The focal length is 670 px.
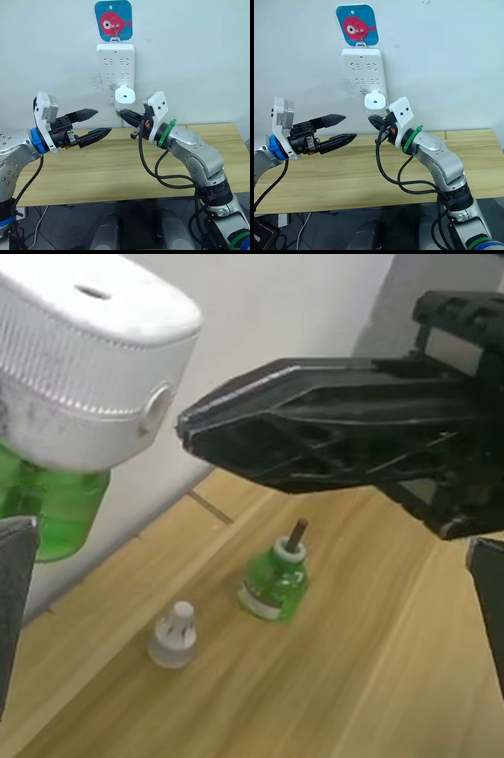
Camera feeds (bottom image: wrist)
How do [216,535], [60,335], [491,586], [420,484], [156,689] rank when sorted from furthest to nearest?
[216,535]
[156,689]
[420,484]
[60,335]
[491,586]

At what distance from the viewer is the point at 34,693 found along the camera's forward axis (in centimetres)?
35.7

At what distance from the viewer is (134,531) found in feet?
1.54

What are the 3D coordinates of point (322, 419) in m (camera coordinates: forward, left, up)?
(0.149, -0.016, 0.019)

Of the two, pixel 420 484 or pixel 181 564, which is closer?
pixel 420 484

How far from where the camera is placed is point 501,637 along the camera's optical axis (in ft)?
0.33

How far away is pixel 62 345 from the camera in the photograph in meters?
0.14

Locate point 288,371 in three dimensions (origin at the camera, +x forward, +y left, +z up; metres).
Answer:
(0.157, -0.009, 0.032)

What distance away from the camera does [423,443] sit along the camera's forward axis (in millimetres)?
165

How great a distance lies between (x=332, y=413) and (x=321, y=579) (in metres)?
0.36

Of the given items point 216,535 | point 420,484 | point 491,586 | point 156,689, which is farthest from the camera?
point 216,535

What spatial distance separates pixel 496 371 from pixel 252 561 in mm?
318

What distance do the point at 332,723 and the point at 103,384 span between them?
306 millimetres

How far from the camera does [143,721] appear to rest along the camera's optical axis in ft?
1.18

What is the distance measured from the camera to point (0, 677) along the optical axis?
8.4cm

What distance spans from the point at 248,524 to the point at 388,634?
136mm

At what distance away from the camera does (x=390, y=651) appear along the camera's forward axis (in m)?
0.47

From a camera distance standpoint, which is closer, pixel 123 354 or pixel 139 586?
pixel 123 354

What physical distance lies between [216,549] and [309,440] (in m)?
0.35

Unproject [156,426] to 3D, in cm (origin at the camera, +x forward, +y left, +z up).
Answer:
(17.0, 2.5, 2.0)

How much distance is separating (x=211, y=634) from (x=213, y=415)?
0.984 feet

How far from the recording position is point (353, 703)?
16.47 inches
